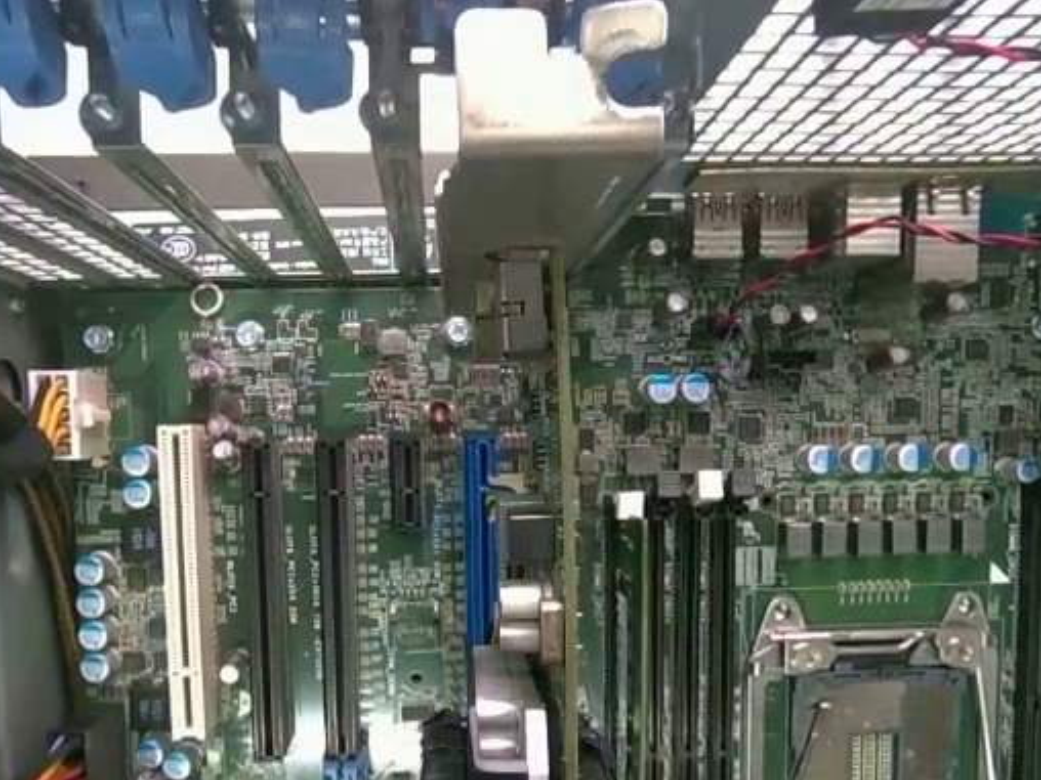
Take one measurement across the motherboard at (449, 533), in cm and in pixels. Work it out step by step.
True span ≈ 27.4 cm
Edges: (77, 513), (1019, 565)
Apparent span = sqrt((1019 - 77)^2 + (565 - 513)^2) = 943 px
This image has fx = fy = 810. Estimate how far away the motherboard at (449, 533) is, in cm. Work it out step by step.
Distance = focal length * true span / apparent span = 810 * 27.4 / 943 = 23.5 cm
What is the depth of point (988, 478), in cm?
23.5
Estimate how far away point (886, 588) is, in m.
0.236
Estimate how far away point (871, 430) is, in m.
0.233
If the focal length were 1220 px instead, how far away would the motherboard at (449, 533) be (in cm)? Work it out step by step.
Distance = focal length * true span / apparent span = 1220 * 27.4 / 943 = 35.4 cm
